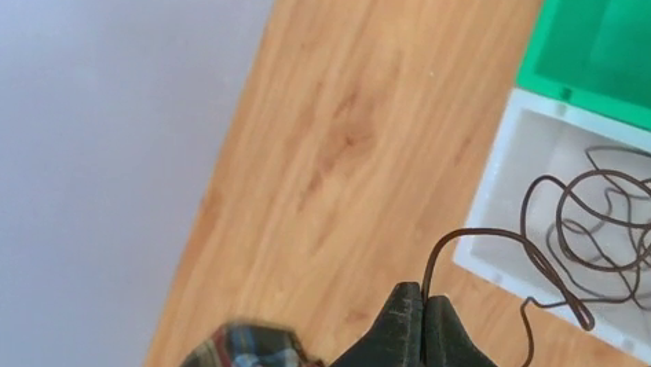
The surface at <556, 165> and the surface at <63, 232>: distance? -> 44.8 cm
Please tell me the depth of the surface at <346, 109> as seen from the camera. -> Approximately 55.0 cm.
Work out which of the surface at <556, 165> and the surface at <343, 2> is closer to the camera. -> It's the surface at <556, 165>.
